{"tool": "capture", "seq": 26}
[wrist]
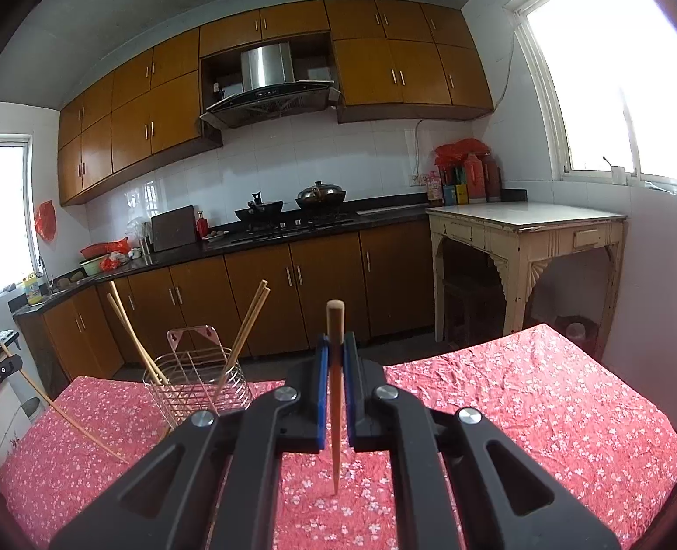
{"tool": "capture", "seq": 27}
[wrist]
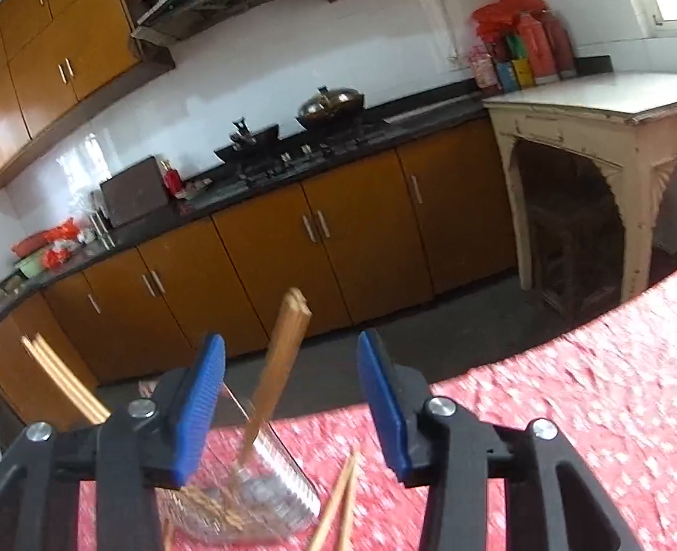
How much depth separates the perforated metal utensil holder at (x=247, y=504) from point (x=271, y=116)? That's about 1.42 metres.
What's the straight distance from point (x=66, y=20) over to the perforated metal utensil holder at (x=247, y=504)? Straight line: 2.00 metres.
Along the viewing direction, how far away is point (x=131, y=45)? It's roughly 1.13 metres from the lens.
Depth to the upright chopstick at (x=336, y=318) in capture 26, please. I'd estimate 0.10 metres.
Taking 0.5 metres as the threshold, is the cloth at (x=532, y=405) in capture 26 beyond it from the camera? no
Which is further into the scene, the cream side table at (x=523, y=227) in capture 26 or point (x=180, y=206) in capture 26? The farther one is point (x=180, y=206) in capture 26.
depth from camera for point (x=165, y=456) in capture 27 Roughly 0.06 metres.
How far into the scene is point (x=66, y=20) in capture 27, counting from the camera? It's about 1.01 metres away.
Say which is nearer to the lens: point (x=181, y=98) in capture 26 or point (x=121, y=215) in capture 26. It's point (x=181, y=98) in capture 26.
